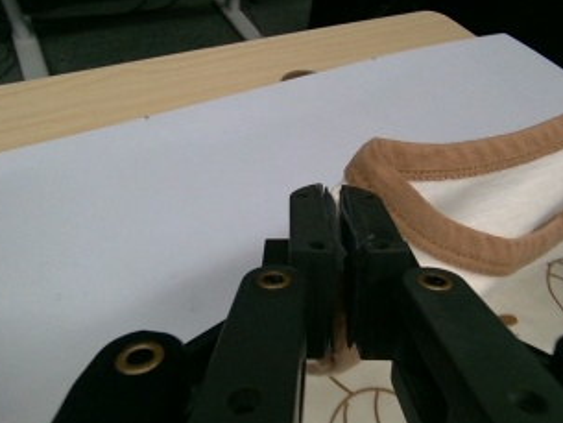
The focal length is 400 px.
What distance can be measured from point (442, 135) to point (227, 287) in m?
0.202

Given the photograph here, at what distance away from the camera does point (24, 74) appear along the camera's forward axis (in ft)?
4.017

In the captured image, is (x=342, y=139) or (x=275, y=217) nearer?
(x=275, y=217)

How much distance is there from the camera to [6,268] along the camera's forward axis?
7.95 inches

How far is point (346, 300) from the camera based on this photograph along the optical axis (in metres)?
0.087

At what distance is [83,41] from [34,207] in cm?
142.5

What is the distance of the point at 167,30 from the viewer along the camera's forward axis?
1.511m

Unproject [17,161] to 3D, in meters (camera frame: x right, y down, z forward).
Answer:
(-0.155, -0.029, 0.244)

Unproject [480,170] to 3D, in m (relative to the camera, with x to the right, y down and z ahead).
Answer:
(0.058, -0.012, 0.113)

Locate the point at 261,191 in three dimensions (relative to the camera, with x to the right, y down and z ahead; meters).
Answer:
(-0.012, -0.012, 0.249)

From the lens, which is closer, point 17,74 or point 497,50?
point 497,50

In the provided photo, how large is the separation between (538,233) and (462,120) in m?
0.225

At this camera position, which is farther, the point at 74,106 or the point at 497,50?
the point at 497,50

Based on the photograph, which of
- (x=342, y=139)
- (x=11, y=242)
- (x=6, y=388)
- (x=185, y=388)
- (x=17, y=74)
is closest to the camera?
(x=185, y=388)

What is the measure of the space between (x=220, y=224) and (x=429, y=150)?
5.74 inches

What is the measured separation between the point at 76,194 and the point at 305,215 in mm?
184

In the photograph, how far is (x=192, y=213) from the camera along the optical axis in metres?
0.233

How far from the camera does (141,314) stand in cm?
19.4

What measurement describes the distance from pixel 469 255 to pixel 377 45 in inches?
14.42

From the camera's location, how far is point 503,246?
0.107 meters

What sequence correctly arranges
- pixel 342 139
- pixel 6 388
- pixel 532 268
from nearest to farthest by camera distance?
1. pixel 6 388
2. pixel 532 268
3. pixel 342 139

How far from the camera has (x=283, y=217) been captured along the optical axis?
0.238 meters

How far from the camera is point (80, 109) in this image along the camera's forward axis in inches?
12.06
